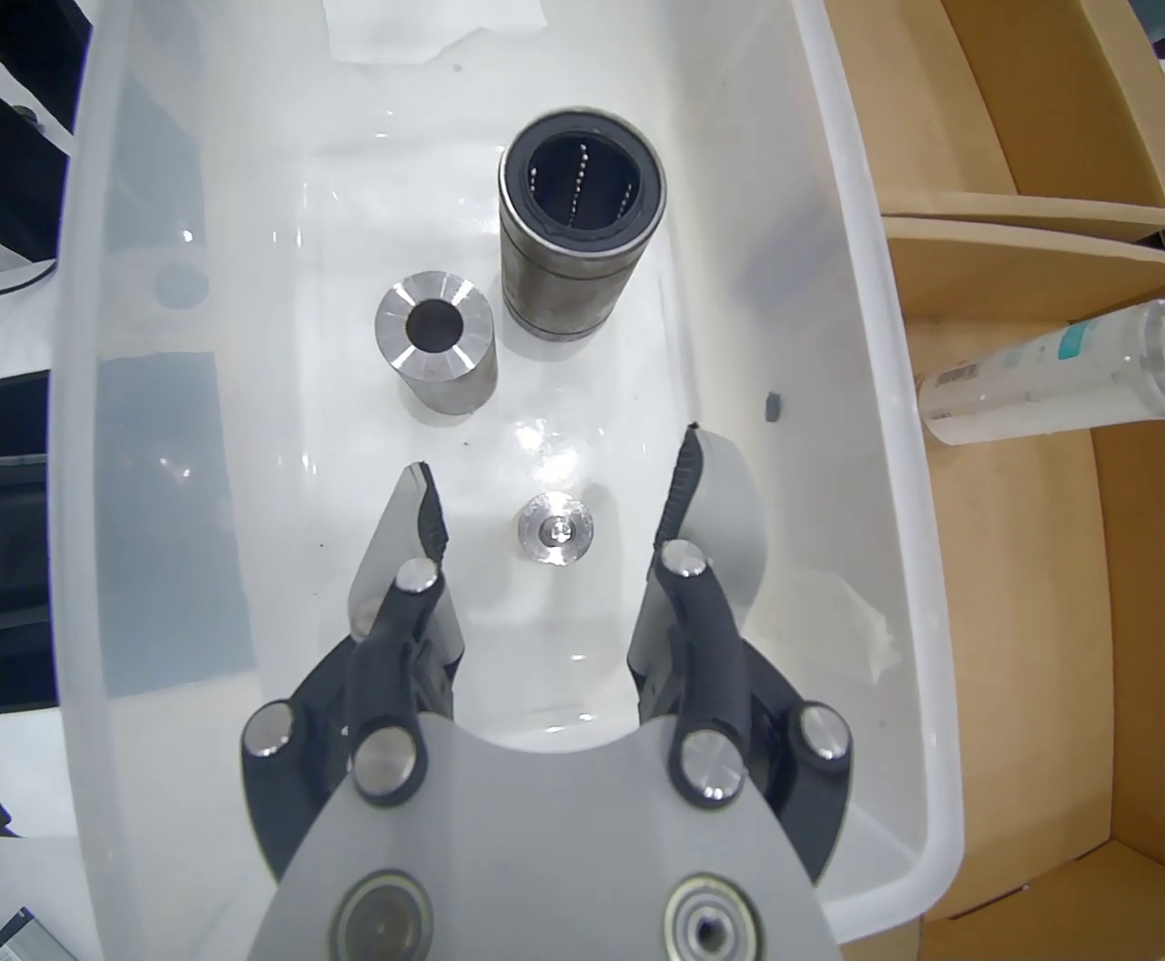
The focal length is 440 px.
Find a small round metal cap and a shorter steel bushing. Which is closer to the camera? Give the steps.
Small round metal cap: at (555, 530), depth ≈ 18.4 cm
Shorter steel bushing: at (439, 340), depth ≈ 14.7 cm
Comparison: 14.7 < 18.4
Answer: shorter steel bushing
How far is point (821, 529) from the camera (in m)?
0.129
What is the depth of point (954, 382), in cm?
18.6
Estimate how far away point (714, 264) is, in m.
0.180
